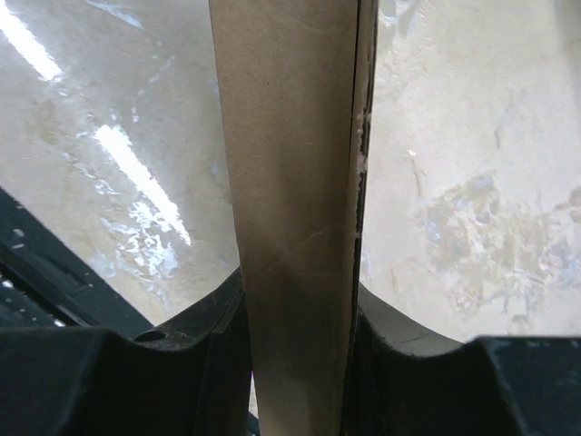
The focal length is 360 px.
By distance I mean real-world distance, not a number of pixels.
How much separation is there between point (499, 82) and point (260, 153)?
0.271 metres

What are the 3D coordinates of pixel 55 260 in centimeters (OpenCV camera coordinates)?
(-16.0, 2.4, 23.3)

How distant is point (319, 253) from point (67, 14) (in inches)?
8.02

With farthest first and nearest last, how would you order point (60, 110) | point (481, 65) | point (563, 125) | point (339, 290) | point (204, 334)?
point (563, 125)
point (481, 65)
point (60, 110)
point (339, 290)
point (204, 334)

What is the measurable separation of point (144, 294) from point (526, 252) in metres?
0.350

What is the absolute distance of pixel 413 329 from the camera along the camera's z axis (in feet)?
0.249

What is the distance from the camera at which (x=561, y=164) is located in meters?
0.324

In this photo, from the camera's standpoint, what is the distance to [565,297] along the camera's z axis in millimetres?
391

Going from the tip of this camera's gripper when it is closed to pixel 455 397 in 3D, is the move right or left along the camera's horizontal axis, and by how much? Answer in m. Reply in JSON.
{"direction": "right", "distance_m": 0.017}

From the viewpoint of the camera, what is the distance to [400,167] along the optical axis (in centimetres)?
28.0

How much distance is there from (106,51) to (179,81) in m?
0.042

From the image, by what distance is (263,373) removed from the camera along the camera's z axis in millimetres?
112

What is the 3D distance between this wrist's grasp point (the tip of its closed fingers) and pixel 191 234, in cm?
12.7

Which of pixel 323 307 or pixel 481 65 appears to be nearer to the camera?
pixel 323 307

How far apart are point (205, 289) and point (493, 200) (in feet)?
0.848

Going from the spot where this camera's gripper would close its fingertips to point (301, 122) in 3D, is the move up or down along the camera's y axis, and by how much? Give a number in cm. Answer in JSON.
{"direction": "up", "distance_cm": 4.1}

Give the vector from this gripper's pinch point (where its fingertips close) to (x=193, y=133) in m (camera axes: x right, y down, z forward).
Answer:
(-0.066, -0.076, 0.081)

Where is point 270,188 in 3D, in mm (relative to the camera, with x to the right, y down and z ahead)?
(-7, -9, 90)

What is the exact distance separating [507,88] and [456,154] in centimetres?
6.5

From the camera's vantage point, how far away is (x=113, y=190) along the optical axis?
0.750 feet

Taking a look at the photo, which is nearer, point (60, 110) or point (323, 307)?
point (323, 307)

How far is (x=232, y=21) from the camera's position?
0.076m

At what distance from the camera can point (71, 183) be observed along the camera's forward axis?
22.1cm

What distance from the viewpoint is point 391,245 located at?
0.303 metres

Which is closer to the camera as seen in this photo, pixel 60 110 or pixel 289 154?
pixel 289 154

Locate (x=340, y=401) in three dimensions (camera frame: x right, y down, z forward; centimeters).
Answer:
(1.2, 4.9, 9.7)

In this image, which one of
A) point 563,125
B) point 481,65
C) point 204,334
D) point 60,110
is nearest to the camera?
point 204,334
